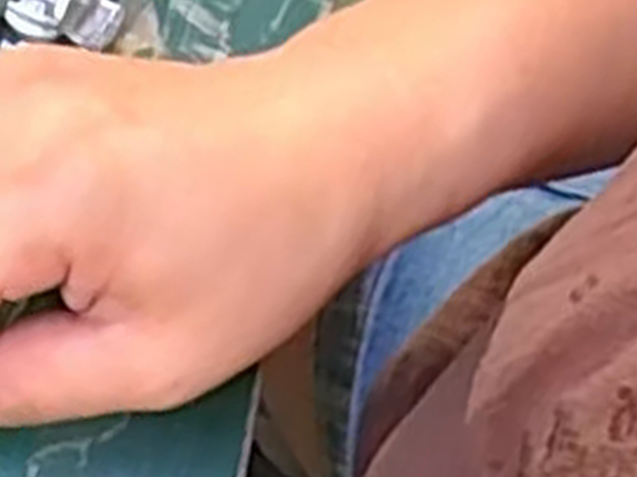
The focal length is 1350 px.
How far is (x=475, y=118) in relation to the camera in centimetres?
27.3

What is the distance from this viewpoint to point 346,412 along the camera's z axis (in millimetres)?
527

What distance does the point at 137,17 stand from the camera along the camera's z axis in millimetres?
337

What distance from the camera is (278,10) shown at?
34.5 centimetres

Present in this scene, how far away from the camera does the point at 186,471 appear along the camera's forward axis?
29.6cm

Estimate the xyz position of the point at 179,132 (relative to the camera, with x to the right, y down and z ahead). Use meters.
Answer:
(-0.025, -0.019, 0.244)

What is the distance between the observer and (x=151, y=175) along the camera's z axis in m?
0.24

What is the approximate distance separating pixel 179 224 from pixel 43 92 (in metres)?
0.04

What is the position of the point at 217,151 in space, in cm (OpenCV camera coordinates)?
(-1.8, -1.6, 24.6)

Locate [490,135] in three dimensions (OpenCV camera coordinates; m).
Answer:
(0.034, -0.021, 0.276)

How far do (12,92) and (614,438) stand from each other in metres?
0.12

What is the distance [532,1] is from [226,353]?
0.314 ft

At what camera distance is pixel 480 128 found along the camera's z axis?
27.4 centimetres

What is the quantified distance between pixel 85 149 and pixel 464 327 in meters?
0.22

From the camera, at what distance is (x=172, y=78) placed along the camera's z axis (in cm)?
26.7

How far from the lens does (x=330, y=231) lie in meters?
0.26
